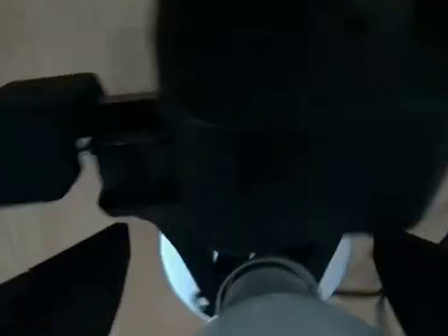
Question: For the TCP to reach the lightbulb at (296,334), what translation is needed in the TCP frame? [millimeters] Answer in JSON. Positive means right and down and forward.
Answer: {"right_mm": 6, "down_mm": 3, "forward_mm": -34}

